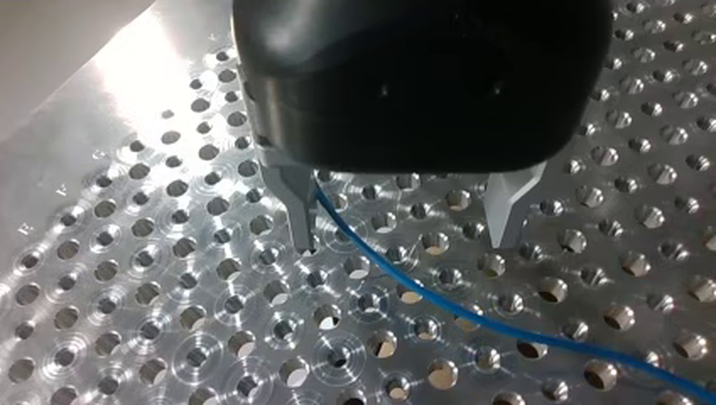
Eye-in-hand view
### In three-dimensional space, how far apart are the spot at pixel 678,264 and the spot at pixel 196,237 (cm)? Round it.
approx. 16 centimetres

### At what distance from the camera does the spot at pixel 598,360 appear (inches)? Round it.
approx. 6 inches

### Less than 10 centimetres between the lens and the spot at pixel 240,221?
no

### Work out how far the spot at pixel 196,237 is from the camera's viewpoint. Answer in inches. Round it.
approx. 7 inches

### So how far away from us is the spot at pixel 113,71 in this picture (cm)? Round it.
approx. 24 centimetres

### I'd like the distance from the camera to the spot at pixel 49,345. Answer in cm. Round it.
approx. 17 centimetres

